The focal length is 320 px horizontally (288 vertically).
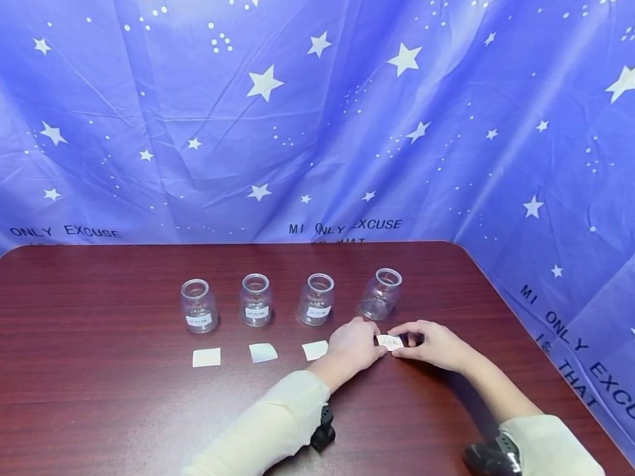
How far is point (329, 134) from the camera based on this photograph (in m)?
0.569

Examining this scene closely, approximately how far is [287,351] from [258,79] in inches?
17.81

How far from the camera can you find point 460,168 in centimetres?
66.9

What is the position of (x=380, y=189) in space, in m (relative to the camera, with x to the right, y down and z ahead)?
(0.121, -0.106, 0.657)

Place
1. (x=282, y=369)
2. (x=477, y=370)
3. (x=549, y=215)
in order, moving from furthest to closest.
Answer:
1. (x=549, y=215)
2. (x=282, y=369)
3. (x=477, y=370)

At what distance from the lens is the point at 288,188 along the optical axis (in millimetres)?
621

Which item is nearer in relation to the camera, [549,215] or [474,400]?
[474,400]

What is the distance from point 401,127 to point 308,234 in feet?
1.004

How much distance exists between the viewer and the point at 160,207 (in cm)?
57.6

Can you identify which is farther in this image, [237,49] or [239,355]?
[239,355]

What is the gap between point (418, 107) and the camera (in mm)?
531

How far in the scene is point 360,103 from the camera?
1.814 ft

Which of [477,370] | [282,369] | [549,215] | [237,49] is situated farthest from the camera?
[549,215]

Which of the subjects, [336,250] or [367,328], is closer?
[367,328]

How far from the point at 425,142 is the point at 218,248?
0.481 meters

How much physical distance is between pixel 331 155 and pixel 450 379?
0.459 meters

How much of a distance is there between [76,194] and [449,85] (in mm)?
674

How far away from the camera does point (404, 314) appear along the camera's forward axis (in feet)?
2.030

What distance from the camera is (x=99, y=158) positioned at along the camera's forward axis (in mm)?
482

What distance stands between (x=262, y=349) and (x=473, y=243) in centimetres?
52.8

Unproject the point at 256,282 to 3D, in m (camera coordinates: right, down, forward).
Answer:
(-0.100, 0.082, 0.522)

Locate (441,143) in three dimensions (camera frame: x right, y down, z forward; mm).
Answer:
(222, -189, 617)

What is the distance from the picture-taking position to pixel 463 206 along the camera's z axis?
0.737 meters
